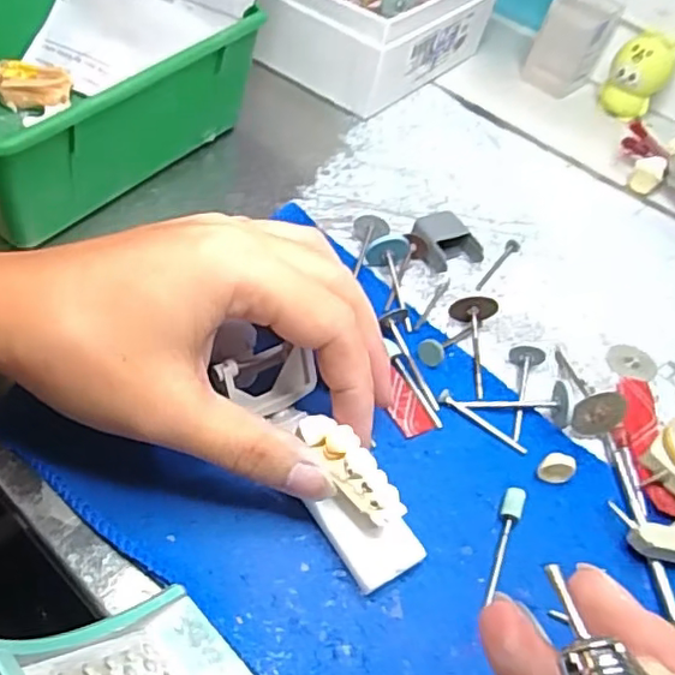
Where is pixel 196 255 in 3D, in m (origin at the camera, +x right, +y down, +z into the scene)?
(-0.046, -0.024, 0.208)

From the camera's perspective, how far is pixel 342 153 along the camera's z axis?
404 mm

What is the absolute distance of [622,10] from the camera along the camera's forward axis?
475 mm

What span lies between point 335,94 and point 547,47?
0.479 ft

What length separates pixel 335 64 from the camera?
423 millimetres

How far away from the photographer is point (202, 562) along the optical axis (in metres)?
0.226

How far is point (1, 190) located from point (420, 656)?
246mm

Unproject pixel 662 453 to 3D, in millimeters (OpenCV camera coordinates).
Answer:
(122, 49, 289)

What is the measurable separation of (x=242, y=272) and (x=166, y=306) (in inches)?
1.02

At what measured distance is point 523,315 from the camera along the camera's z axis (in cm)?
34.3

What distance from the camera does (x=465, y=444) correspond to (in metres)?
0.283

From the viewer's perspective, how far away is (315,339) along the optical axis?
0.735 ft

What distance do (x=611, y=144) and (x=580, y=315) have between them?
16.0 cm

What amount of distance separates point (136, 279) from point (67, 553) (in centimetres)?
10.0

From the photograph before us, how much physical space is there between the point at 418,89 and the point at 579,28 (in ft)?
0.320

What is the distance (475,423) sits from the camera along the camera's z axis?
0.290 m

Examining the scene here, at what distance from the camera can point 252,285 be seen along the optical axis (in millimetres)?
211

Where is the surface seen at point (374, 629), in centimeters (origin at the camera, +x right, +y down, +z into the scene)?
(1.0, 10.1, 22.5)
